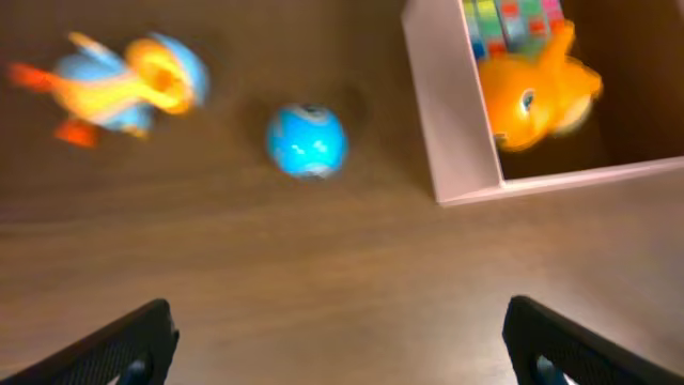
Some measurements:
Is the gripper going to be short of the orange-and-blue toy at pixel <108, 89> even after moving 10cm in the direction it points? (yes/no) yes
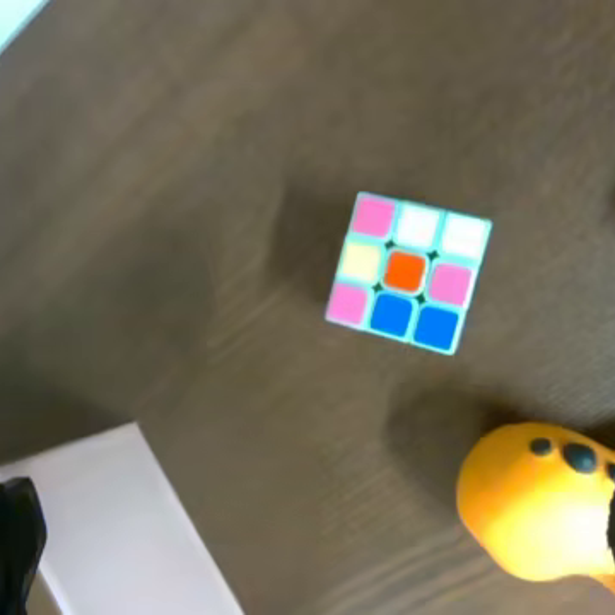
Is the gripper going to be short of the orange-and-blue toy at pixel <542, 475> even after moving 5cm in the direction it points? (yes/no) yes
